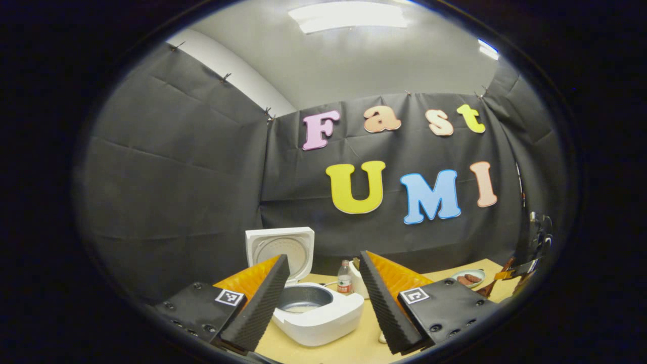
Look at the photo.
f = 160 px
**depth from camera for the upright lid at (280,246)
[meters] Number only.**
0.514

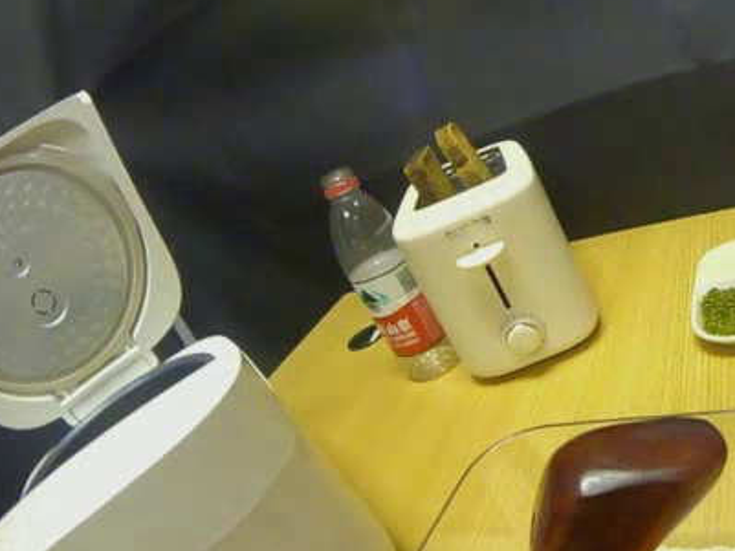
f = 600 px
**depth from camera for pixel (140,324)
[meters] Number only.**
0.471

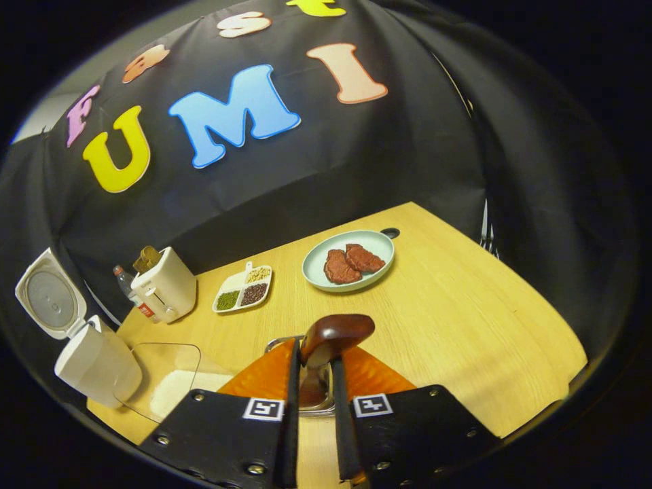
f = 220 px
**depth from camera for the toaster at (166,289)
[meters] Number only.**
0.427

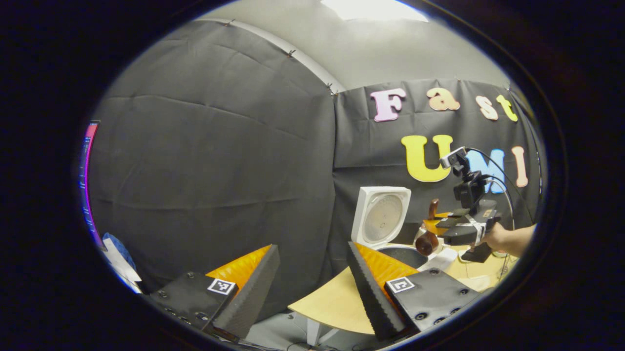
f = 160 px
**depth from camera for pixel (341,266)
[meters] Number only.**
1.025

